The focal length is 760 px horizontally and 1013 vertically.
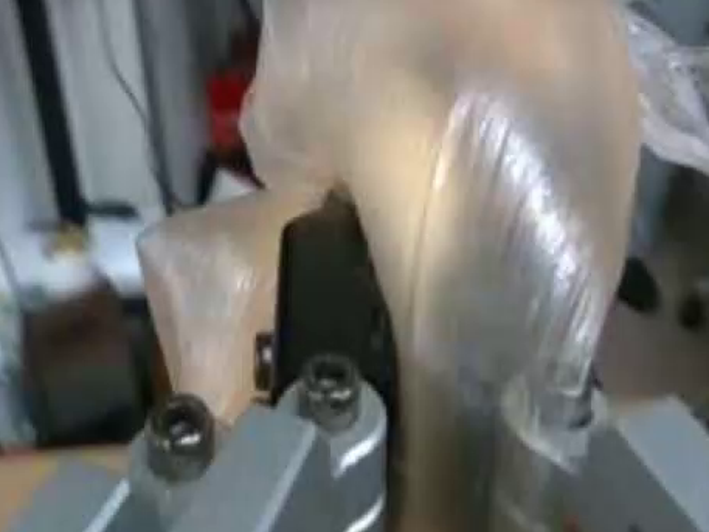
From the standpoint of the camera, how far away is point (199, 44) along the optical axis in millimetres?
2267

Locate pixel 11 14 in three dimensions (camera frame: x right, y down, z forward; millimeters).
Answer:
(-596, -328, 1270)

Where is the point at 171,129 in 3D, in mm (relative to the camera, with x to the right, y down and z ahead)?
(-463, -261, 1881)

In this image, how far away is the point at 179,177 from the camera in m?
1.963

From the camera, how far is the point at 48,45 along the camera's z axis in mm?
1210

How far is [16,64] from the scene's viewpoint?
1280 mm

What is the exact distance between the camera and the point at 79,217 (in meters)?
1.342

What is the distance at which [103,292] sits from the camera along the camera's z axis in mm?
1054

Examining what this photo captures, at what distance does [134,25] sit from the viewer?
1.607m

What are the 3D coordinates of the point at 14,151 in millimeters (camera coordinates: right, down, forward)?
(-584, -149, 1268)

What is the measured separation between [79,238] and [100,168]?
1.736 feet

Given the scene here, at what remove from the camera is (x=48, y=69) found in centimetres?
122.9

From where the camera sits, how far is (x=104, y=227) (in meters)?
1.216
